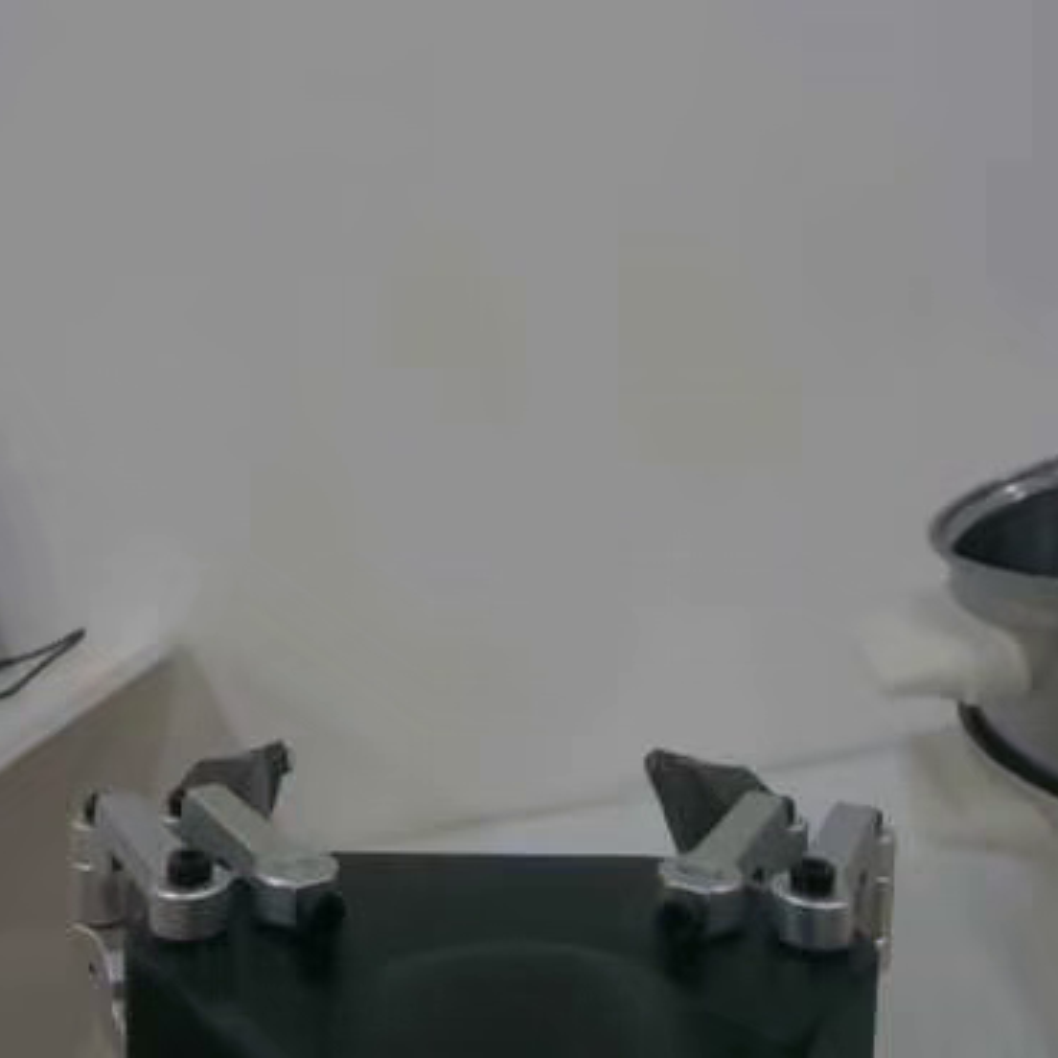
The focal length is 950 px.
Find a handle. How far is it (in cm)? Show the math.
Position in the image: (935, 651)
Edge pixels: (861, 646), (1019, 646)
Apparent size = 1019 − 861 = 158 px
True size ≈ 5.4 cm
Distance = focal length × true size / apparent size = 950 × 5.4 / 158 = 32.5 cm
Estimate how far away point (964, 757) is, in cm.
36.5
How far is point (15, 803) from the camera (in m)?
0.803
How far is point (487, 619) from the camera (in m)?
0.718
